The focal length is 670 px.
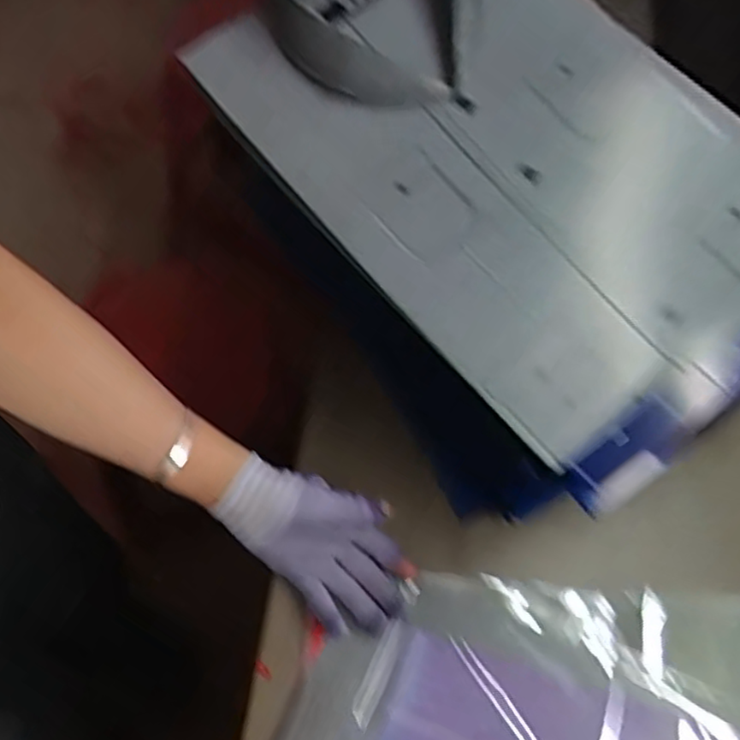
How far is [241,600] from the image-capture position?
2.006 ft

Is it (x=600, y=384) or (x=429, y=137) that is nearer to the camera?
(x=600, y=384)

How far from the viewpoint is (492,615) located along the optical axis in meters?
0.514

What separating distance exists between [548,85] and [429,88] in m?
0.094

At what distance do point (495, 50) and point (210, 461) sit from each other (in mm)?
365

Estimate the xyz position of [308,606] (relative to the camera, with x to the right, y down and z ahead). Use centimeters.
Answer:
(-4.8, 18.6, 50.0)

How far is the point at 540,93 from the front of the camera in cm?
55.1

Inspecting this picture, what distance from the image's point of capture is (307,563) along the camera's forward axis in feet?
1.663

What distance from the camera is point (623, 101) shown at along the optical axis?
54.3cm

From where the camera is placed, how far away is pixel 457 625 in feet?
1.658

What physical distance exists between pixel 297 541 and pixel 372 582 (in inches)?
2.64

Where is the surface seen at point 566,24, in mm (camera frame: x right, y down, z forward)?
(142, -253, 581)

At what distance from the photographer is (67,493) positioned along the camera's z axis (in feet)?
2.094

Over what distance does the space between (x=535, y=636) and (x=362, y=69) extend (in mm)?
439

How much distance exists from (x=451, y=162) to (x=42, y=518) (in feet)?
1.647

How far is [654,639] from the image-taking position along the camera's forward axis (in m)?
0.509

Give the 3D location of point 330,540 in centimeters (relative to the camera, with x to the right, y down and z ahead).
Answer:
(-3.1, 13.3, 50.7)

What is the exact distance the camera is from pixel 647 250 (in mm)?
516

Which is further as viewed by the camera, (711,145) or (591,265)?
(711,145)

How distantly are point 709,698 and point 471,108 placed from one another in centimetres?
45.2

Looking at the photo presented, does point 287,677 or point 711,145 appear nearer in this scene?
point 287,677
